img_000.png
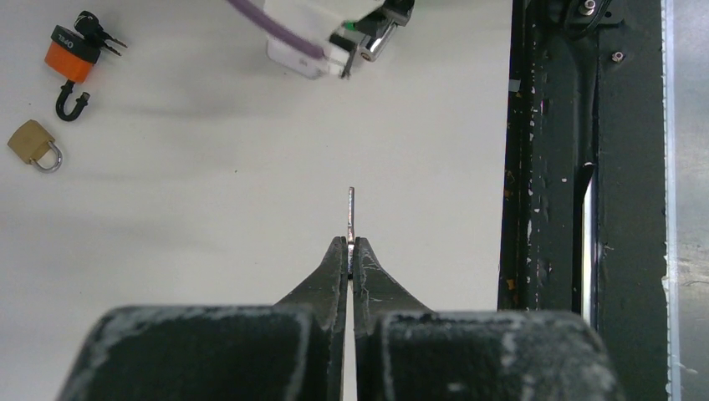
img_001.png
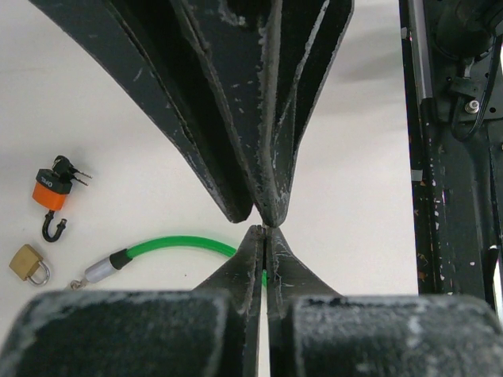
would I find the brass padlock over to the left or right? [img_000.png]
Left
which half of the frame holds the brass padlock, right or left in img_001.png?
Left
